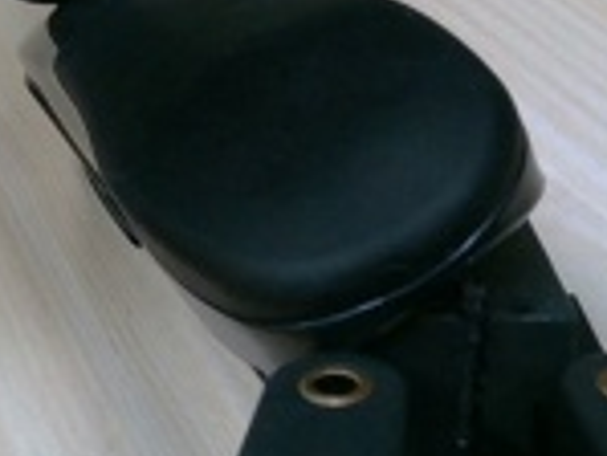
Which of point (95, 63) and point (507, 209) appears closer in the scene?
point (507, 209)

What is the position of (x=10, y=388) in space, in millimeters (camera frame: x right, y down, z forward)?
(-85, 47, 266)

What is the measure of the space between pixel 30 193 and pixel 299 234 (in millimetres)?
226

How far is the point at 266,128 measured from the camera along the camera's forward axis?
121 millimetres

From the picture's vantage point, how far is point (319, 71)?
0.419 ft

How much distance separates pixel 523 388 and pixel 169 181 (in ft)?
0.20

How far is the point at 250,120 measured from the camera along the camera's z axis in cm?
12.5

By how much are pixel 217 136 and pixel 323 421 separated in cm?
6.4

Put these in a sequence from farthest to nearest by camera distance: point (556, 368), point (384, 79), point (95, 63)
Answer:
point (95, 63) → point (384, 79) → point (556, 368)

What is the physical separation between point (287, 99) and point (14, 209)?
200mm

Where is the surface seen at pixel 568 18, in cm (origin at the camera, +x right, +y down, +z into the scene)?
(8.5, -6.8, 27.8)

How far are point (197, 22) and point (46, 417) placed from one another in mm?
140

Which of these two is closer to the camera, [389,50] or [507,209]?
[507,209]

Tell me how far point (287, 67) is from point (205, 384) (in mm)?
137

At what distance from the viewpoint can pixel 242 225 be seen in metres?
0.10

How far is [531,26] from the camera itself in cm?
28.0

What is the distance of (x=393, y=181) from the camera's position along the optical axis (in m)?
0.10

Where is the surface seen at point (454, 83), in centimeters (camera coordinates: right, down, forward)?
(1.9, -1.8, 11.1)

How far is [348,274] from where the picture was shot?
92 mm

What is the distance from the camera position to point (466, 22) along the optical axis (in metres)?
0.29

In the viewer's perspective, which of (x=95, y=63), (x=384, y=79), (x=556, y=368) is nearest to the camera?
(x=556, y=368)

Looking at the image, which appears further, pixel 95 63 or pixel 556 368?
pixel 95 63

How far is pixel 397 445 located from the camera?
0.07 m
